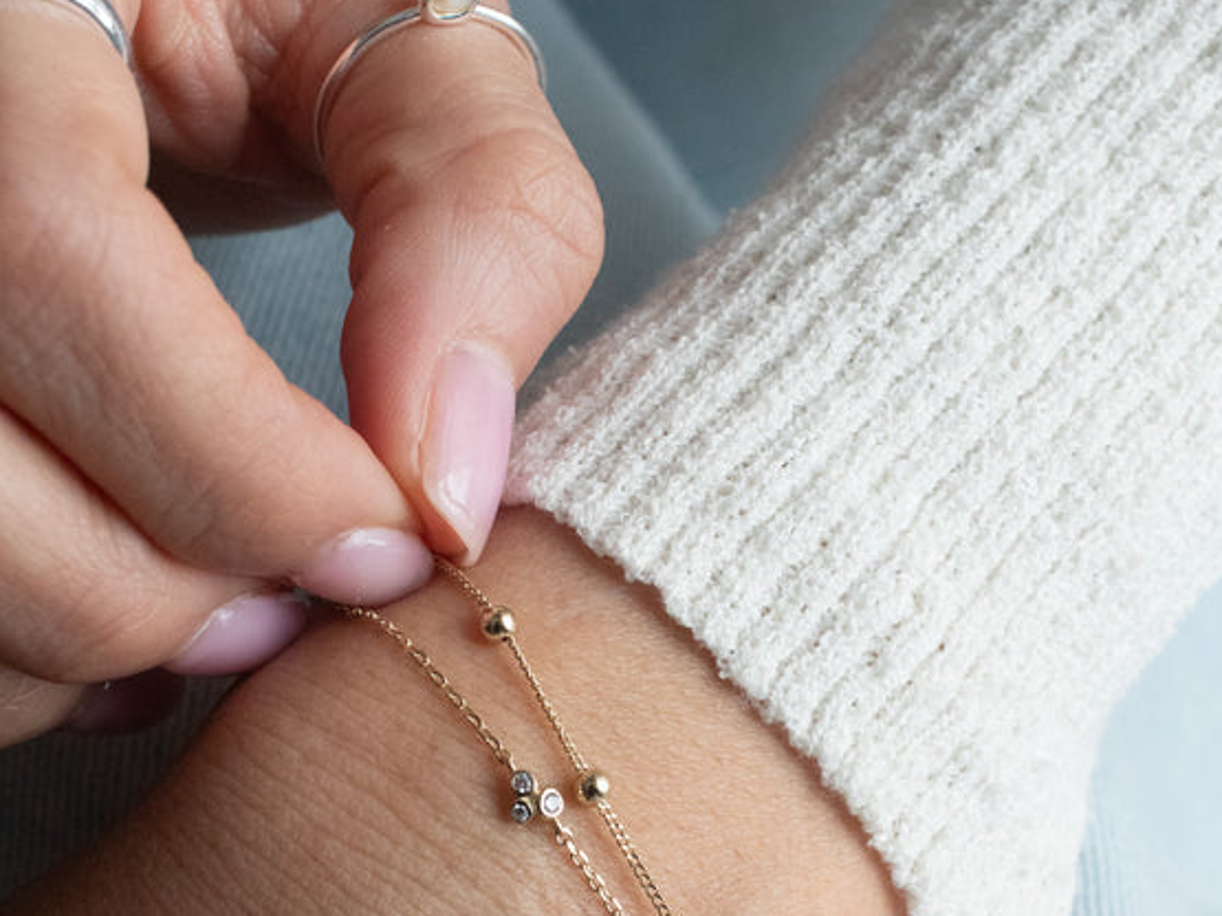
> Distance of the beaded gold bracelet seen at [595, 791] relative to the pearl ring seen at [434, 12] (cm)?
That's roughly 6.5 centimetres.
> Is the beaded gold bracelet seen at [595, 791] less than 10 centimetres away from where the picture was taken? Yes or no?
No.
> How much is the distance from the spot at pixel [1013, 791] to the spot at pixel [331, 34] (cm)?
Somewhere around 8.4 centimetres.
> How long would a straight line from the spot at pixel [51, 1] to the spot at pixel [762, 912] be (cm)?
Straight line: 8.6 centimetres.
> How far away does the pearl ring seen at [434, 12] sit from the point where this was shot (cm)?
About 19.2 centimetres.
